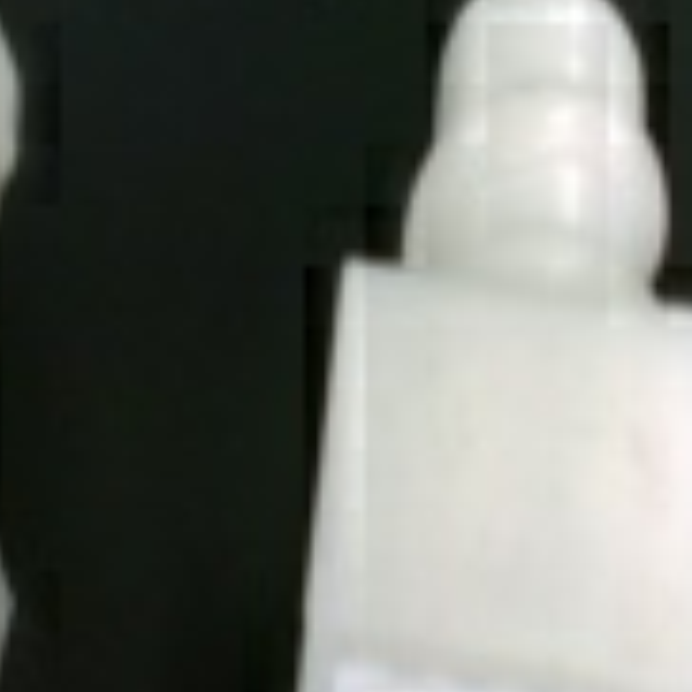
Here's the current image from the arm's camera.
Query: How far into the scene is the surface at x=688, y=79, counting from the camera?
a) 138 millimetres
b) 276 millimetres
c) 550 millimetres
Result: a) 138 millimetres
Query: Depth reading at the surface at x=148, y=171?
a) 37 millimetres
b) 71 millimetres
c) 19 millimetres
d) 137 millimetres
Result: d) 137 millimetres
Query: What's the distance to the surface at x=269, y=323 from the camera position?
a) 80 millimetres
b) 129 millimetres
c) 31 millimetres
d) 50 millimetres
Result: b) 129 millimetres
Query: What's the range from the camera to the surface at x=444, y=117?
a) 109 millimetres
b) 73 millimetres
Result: a) 109 millimetres
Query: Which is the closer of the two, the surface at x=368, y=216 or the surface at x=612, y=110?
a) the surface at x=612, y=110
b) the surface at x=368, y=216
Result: a) the surface at x=612, y=110
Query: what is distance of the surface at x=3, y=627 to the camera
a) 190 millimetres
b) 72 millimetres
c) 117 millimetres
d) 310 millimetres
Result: c) 117 millimetres
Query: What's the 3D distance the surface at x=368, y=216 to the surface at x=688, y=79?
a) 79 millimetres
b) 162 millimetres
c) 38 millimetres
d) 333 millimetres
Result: c) 38 millimetres
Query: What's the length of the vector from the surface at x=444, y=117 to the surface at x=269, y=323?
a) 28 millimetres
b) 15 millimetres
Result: a) 28 millimetres
